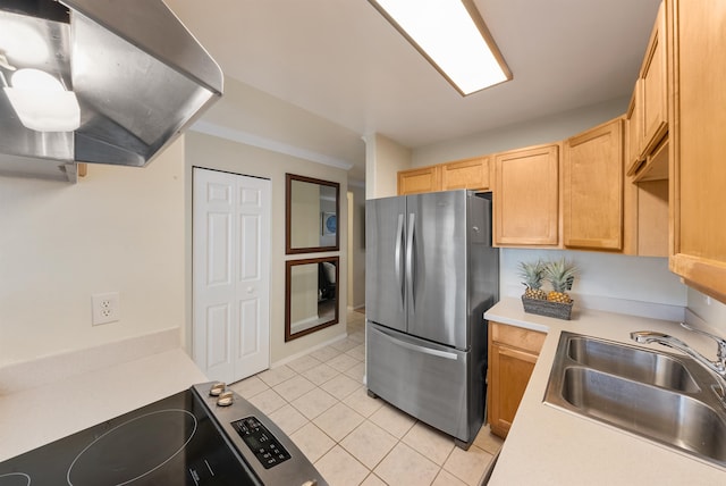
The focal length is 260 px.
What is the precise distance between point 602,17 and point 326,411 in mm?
2933

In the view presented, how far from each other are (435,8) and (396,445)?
243cm

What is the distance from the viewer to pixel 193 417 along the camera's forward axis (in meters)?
0.80

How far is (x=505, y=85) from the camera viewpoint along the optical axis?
1.73 metres

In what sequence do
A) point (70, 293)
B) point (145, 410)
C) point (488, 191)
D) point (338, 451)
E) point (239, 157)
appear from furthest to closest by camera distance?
point (239, 157), point (488, 191), point (338, 451), point (70, 293), point (145, 410)

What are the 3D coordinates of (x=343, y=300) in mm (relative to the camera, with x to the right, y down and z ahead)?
(-277, 801, 3639)

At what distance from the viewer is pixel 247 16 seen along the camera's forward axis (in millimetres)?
1179

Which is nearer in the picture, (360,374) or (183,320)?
(183,320)

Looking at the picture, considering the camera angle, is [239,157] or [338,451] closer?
[338,451]

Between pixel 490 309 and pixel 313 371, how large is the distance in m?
1.89

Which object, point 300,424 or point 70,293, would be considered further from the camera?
point 300,424

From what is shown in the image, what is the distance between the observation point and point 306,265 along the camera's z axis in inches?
126

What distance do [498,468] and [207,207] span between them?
2.57m

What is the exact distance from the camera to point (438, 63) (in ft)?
4.55

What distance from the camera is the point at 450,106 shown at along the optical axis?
199 cm

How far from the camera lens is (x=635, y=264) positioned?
70.7 inches

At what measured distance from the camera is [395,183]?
8.96ft

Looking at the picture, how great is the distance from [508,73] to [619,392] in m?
1.67

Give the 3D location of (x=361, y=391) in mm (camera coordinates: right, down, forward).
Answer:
(-16, 1367, 2404)

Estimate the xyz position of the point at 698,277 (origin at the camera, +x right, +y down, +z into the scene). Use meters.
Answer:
(0.65, 0.07, 0.50)

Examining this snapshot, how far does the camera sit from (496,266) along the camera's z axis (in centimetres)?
225

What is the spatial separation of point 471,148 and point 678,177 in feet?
6.77

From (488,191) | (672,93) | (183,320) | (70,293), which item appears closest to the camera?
(672,93)
